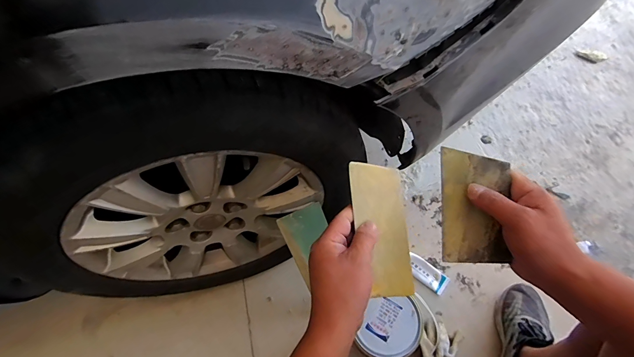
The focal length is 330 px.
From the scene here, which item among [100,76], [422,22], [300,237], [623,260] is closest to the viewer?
[100,76]

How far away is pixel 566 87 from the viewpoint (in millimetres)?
1169

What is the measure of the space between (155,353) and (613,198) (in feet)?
4.393

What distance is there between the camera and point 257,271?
912mm

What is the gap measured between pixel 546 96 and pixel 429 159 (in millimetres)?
516

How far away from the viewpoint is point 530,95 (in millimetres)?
1174

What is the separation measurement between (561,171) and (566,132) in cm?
15.3

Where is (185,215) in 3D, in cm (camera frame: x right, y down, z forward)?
(-24.8, 7.0, 62.0)

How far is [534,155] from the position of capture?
1058mm

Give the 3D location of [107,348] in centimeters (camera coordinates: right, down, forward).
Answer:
(-54.5, 44.1, 85.8)

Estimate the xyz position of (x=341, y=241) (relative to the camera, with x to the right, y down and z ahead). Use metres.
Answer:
(0.027, 0.070, 0.366)

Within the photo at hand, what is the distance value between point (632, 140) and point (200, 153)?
4.278 feet

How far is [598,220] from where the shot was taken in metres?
0.923

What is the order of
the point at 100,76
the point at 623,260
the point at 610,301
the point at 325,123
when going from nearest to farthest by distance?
the point at 100,76, the point at 610,301, the point at 325,123, the point at 623,260

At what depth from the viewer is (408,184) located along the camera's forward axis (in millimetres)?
1019

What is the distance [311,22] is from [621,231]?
106.8cm

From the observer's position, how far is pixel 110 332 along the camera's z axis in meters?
0.863

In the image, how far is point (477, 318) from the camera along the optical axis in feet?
2.683

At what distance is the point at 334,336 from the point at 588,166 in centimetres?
109.2

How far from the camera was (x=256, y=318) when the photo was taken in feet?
2.859

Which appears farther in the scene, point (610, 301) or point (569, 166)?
point (569, 166)

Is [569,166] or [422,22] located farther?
[569,166]

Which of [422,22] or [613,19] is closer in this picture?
[422,22]
